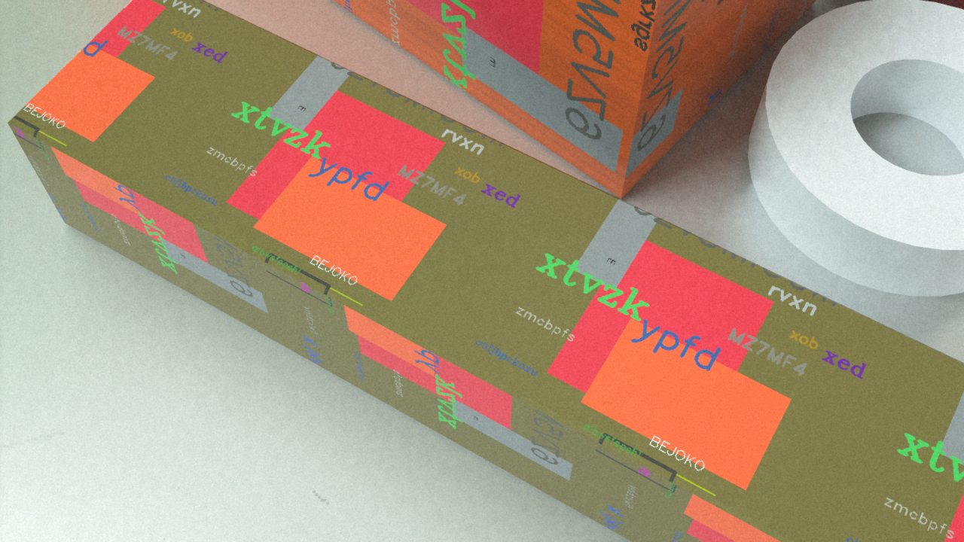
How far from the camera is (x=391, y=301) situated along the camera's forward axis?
0.204 metres

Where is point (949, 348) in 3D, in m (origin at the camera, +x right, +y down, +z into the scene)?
(0.098, 0.016, 0.241)

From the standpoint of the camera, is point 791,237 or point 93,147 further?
point 791,237

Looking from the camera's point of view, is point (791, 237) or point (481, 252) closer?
point (481, 252)

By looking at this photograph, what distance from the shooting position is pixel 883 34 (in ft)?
0.855

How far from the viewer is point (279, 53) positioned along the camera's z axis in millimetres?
233

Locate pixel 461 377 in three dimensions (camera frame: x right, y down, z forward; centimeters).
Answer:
(-0.4, 1.9, 20.1)

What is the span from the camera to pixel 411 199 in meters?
0.215

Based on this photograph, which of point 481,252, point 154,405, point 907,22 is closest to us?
point 481,252

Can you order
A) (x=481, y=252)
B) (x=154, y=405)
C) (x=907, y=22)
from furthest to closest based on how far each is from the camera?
(x=907, y=22)
(x=154, y=405)
(x=481, y=252)

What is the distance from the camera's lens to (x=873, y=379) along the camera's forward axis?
0.196 meters

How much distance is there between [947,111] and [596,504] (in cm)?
12.9

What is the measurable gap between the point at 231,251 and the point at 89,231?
5.4cm

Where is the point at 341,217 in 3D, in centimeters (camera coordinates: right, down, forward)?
(-2.6, -1.0, 21.3)

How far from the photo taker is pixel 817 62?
0.256 meters

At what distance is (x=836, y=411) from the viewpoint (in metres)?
0.193

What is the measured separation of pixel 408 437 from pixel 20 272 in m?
0.094

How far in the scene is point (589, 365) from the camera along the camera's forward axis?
7.77 inches

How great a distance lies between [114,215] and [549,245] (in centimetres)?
9.1

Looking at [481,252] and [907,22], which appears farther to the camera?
[907,22]

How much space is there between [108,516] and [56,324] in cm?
4.6

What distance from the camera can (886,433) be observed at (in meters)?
0.191
